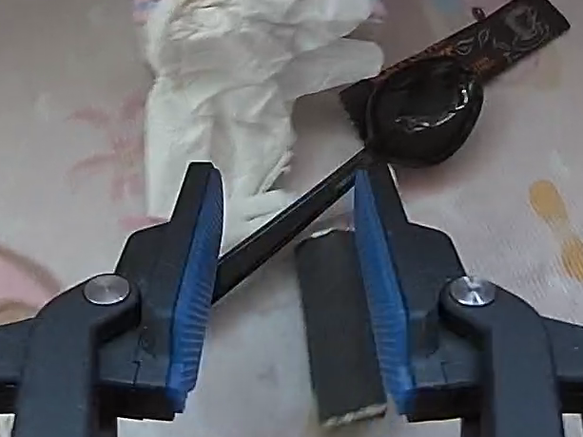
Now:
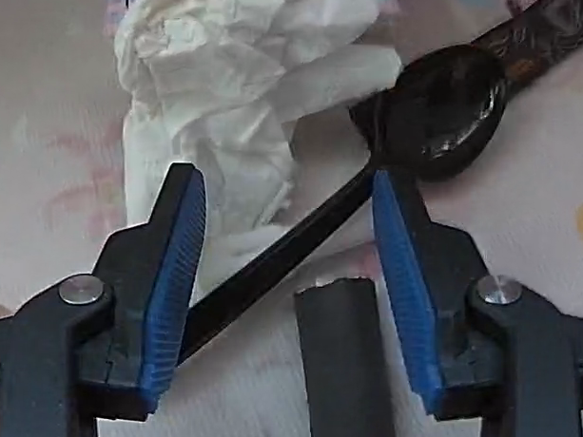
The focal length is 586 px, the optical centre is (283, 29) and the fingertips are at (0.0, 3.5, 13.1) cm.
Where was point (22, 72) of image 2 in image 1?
[44, 53]
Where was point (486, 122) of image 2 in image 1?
[461, 113]
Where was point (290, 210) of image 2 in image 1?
[290, 176]
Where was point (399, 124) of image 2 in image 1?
[386, 111]
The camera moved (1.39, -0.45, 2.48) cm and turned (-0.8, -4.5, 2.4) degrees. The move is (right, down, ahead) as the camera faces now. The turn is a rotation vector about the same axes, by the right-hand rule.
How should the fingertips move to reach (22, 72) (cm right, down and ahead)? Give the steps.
Match in image 1: (44, 53)
Lens distortion: large, but it has little effect on this depth
Corrected for the turn = (44, 53) rotated by (0.8, 4.5, -2.4) degrees = (97, 53)
Disparity in x = 97 - 22 = 75 px
Pixels from centre = 97 - 283 = -186 px
Depth = (focal length * move right - pixels from centre * move ahead) / disparity = (586 * 1.39 - (-186) * 2.48) / 75 = (814.54 - (-461.28)) / 75 = 1275.82 / 75 = 17.0 cm
Right of the camera: about -8.2 cm
Down from the camera: about 1.3 cm
Offset = (right, down, depth) - fingertips = (-8.2, 1.3, 17.0) - (0.0, 3.5, 13.1) = (-8.2, -2.2, 3.9) cm
Would closing now pinch that exact spot? no
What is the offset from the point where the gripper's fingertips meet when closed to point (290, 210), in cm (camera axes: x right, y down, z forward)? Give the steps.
Match in image 1: (290, 176)
Lens distortion: small
Corrected for the turn = (290, 176) rotated by (0.8, 4.5, -2.4) degrees = (342, 167)
Disparity in x = 342 - 290 = 52 px
Pixels from centre = 342 - 283 = 59 px
Depth = (focal length * move right - pixels from centre * move ahead) / disparity = (586 * 1.39 - 59 * 2.48) / 52 = (814.54 - 146.32) / 52 = 668.22 / 52 = 12.9 cm
Right of the camera = (x - centre x) * depth / focal length = (290 - 283) * 12.9 / 586 = 0.2 cm
Down from the camera = (y - centre y) * depth / focal length = (210 - 29) * 12.9 / 586 = 4.0 cm
Offset = (right, down, depth) - fingertips = (0.2, 4.0, 12.9) - (0.0, 3.5, 13.1) = (0.2, 0.5, -0.2) cm
Would closing now pinch that exact spot? yes
